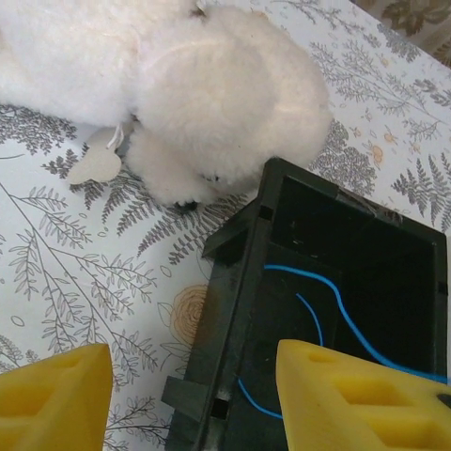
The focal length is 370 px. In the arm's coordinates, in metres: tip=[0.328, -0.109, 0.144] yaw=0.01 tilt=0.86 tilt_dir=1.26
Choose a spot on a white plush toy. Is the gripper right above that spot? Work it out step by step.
White plush toy: pixel (224, 96)
Going straight down, the gripper lands at: (114, 360)
Error right in the image ≈ 0.024 m
Error up in the image ≈ 0.105 m
Image right, in the arm's axes = (cos(yaw), sin(yaw)) = (cos(0.01), sin(0.01)) = (1.000, 0.010)
Image up, in the arm's axes = (-sin(yaw), cos(yaw)) = (-0.010, 1.000)
Move = error right · image right + error up · image up = 0.024 · (1.000, 0.010) + 0.105 · (-0.010, 1.000) = (0.023, 0.105) m
Target = tip + move = (0.328, -0.109) + (0.023, 0.105) = (0.351, -0.004) m
Length of the move = √(0.023² + 0.105²) = 0.107 m
Lined up (within 0.02 m)? 0.107 ≥ 0.02, so no
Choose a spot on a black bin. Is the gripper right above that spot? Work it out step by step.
Black bin: pixel (384, 260)
Going straight down, the gripper lands at: (114, 360)
Error right in the image ≈ 0.166 m
Error up in the image ≈ 0.059 m
Image right, in the arm's axes = (cos(yaw), sin(yaw)) = (cos(0.01), sin(0.01)) = (1.000, 0.010)
Image up, in the arm's axes = (-sin(yaw), cos(yaw)) = (-0.010, 1.000)
Move = error right · image right + error up · image up = 0.166 · (1.000, 0.010) + 0.059 · (-0.010, 1.000) = (0.165, 0.061) m
Target = tip + move = (0.328, -0.109) + (0.165, 0.061) = (0.493, -0.048) m
Length of the move = √(0.165² + 0.061²) = 0.176 m
Lined up (within 0.02 m)? 0.176 ≥ 0.02, so no
